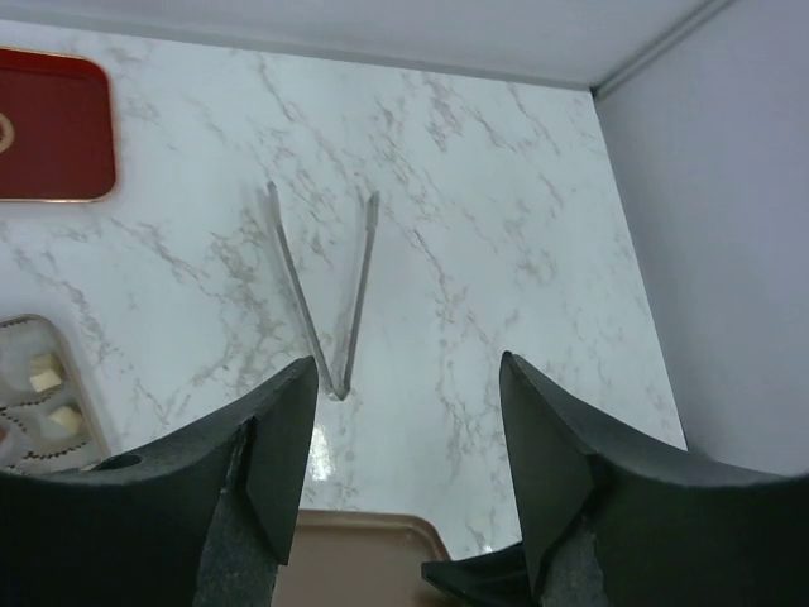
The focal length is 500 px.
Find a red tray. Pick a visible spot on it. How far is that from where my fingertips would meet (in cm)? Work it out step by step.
Where the fingertips would meet: at (406, 367), depth ≈ 14.9 cm
Red tray: at (57, 139), depth ≈ 51.8 cm
Ahead = object depth - fingertip depth = 51.8 - 14.9 = 36.9 cm
Right of the fingertips ≈ -37.4 cm
Down from the fingertips ≈ -19.4 cm
Total distance = √(ahead² + right² + down²) = √(36.9² + (-37.4)² + (-19.4)²) = 56.0 cm
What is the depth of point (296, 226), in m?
0.620
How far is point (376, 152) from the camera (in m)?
0.694
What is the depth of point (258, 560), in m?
0.095
